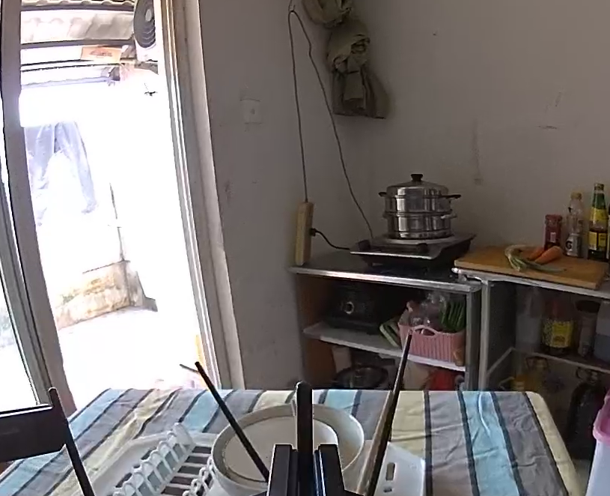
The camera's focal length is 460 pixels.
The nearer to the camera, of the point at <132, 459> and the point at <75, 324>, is the point at <132, 459>.
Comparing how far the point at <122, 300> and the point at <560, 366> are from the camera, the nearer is the point at <560, 366>.
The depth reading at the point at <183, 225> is 1.6 m.
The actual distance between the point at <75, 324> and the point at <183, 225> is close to 2.2 m.
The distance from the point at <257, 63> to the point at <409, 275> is 0.9 m.
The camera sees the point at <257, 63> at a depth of 1.6 m.
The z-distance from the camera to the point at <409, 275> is 1.4 m.
